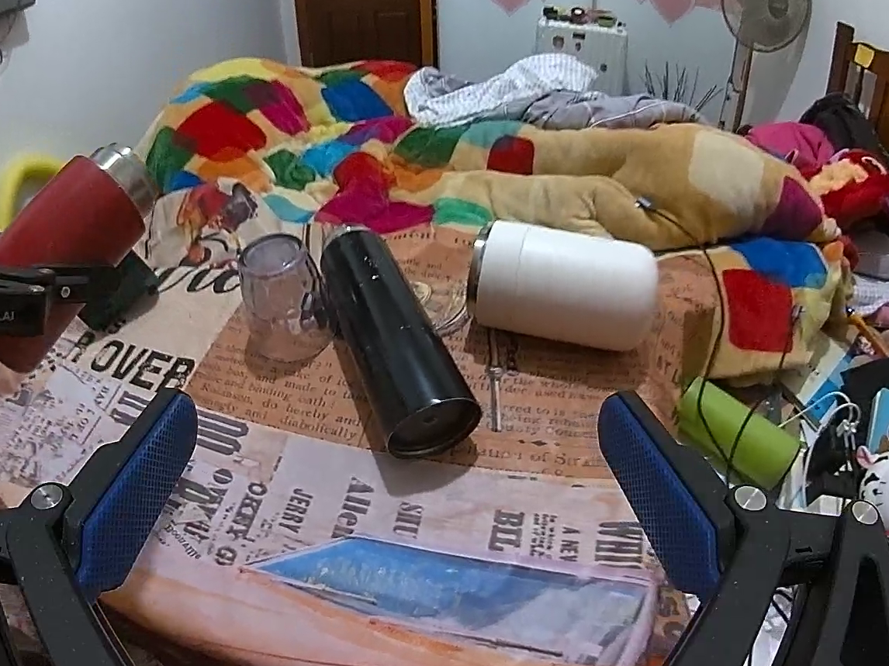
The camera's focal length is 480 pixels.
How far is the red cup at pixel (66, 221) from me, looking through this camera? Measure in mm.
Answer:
188 mm
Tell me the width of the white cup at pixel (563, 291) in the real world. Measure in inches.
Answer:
3.2 in
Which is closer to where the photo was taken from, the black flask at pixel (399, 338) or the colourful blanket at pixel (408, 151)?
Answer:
the black flask
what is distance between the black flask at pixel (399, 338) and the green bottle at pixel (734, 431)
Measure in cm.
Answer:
38.8 cm
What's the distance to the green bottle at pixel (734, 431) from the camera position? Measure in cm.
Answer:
38.9 cm
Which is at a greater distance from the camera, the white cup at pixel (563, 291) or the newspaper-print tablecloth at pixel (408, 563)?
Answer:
the white cup
